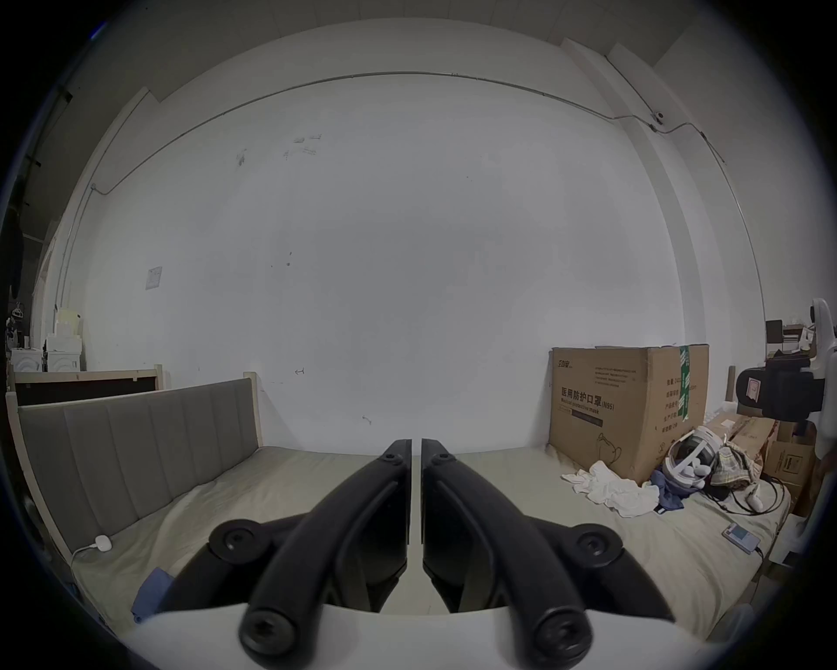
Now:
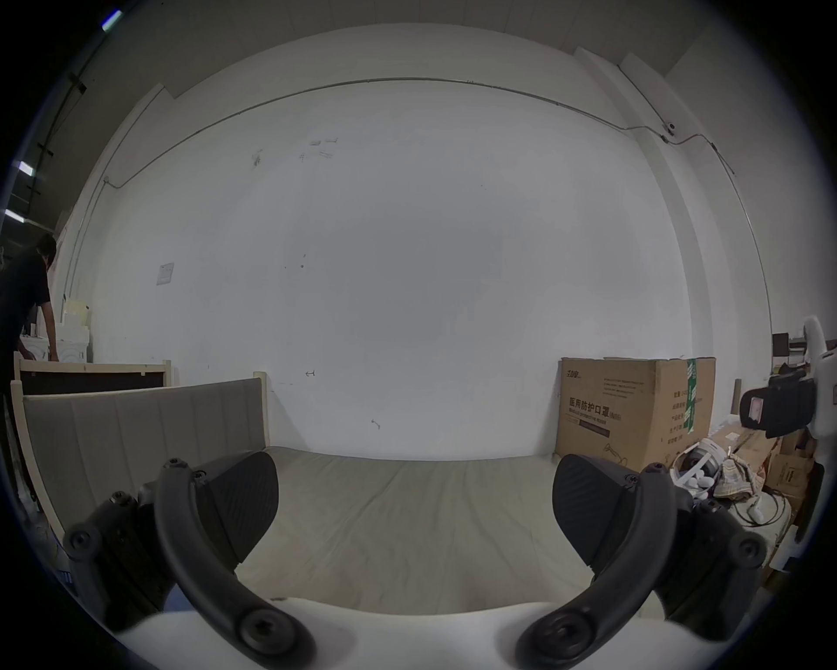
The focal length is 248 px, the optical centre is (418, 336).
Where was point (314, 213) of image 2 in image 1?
[299, 210]
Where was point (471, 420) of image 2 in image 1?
[463, 413]
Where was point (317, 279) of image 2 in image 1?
[303, 276]
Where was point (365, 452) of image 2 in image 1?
[358, 449]
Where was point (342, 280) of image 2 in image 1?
[328, 276]
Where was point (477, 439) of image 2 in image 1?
[469, 431]
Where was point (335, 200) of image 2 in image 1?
[319, 196]
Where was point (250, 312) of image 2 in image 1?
[238, 312]
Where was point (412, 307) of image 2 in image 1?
[399, 301]
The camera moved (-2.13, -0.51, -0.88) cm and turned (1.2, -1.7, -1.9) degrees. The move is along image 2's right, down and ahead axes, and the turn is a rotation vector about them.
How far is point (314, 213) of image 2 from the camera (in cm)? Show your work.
Match in image 1: (299, 210)
Lens distortion: too large to triangulate
Depth by eye ≈ 119.1 cm
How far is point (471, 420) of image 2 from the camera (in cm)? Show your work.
Match in image 1: (463, 413)
Lens distortion: small
Corrected for the turn = (463, 413) rotated by (-1.2, 1.7, 1.9) degrees = (468, 421)
Parallax in x = 468 − 471 = -3 px, too small to triangulate
Depth by eye ≈ 111.7 cm
